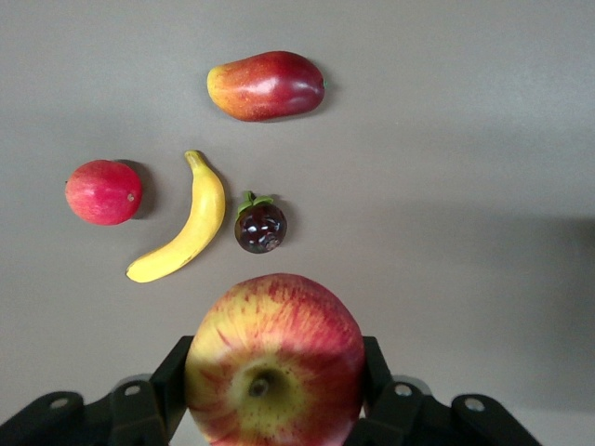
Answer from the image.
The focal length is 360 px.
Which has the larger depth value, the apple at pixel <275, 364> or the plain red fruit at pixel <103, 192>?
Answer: the plain red fruit
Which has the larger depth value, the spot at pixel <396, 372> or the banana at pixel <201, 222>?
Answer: the spot at pixel <396, 372>
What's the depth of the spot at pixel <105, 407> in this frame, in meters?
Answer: 0.111 m
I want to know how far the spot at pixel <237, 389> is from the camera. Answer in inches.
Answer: 4.8 in
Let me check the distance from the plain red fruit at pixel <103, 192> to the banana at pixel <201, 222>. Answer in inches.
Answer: 4.3 in
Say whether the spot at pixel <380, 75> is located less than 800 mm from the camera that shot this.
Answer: yes
